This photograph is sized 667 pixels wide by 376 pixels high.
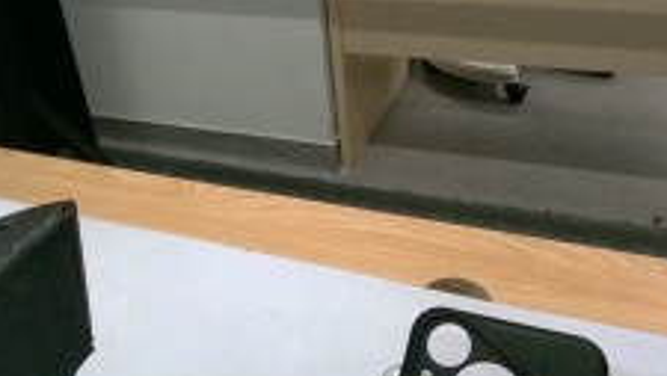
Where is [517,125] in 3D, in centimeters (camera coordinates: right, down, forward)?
(52.8, -17.9, 185.2)

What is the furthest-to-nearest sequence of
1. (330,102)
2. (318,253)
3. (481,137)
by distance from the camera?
(481,137)
(330,102)
(318,253)

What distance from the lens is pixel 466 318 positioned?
0.264 metres

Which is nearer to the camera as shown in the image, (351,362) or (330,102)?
(351,362)

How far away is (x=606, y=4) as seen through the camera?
1279mm

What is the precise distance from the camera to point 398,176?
168.9 cm

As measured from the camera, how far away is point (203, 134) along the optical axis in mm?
1827

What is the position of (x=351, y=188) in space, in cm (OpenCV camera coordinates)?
(4.6, -0.1, 165.5)

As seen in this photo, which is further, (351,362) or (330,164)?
(330,164)

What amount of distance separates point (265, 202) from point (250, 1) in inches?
43.13

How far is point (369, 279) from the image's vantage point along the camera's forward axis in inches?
16.94

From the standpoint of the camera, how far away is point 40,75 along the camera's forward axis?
1.585m

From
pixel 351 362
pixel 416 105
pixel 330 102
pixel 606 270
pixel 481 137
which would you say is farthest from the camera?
pixel 416 105

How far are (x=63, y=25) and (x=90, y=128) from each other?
28.7cm

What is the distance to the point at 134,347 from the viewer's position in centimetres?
39.5

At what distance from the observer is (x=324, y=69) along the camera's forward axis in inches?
61.78

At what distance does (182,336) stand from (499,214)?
121.3cm

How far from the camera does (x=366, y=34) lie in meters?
1.514

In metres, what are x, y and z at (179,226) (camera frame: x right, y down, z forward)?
(-0.127, 0.032, 0.530)

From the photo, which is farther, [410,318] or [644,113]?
[644,113]

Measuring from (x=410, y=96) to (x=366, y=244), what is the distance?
1.619 meters

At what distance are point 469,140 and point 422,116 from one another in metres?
0.199

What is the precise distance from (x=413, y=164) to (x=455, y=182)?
0.137m
